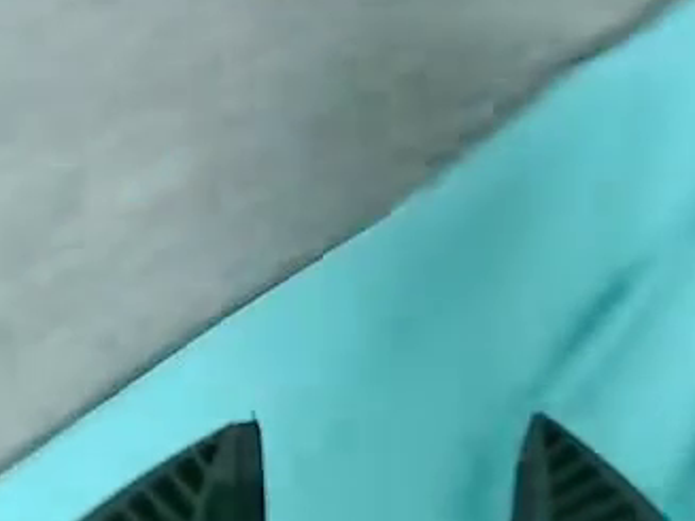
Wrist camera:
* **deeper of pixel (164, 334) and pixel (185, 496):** pixel (164, 334)
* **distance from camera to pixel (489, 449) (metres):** 0.216
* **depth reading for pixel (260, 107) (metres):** 0.229
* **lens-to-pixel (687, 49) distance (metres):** 0.210
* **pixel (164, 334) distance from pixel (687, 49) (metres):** 0.132
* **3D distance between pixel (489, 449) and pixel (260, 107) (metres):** 0.096
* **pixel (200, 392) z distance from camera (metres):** 0.220
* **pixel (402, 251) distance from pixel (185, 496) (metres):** 0.119
